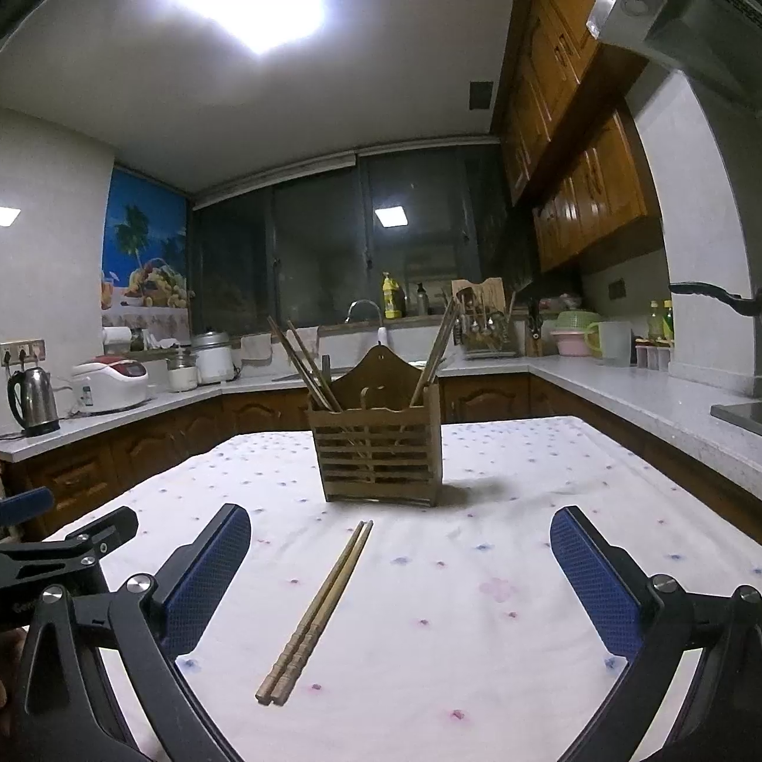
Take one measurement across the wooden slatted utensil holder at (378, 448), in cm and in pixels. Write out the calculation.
Actual size ≈ 18.9 cm
Edges: (373, 348), (376, 499)
Size in the image = √((376 − 373)² + (499 − 348)²) = 151 px
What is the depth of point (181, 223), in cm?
208.5
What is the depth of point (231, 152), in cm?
172.9
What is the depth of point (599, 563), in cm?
7.7
